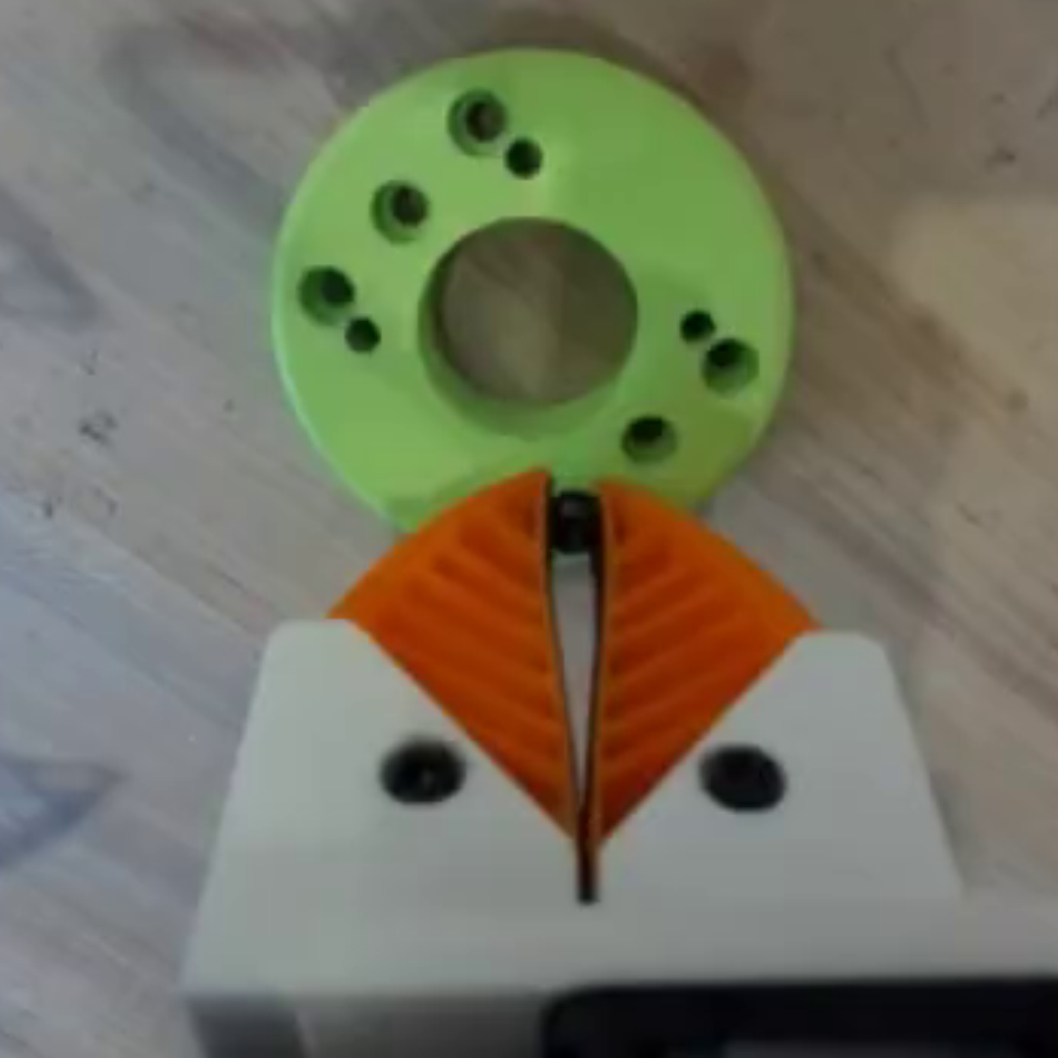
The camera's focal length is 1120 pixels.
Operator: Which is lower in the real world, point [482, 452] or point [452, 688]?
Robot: point [482, 452]
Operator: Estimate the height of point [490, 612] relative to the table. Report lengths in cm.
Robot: 8.8 centimeters
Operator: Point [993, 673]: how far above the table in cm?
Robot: 0.0 centimeters
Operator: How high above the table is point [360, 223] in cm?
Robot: 4.5 centimeters
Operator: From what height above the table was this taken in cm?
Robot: 20.6 centimeters
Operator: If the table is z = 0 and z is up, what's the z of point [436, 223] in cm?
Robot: 4.3 centimeters
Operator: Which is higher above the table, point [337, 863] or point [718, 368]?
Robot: point [337, 863]
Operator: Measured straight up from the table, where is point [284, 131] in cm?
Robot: 0.0 centimeters
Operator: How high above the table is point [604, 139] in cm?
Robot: 3.4 centimeters
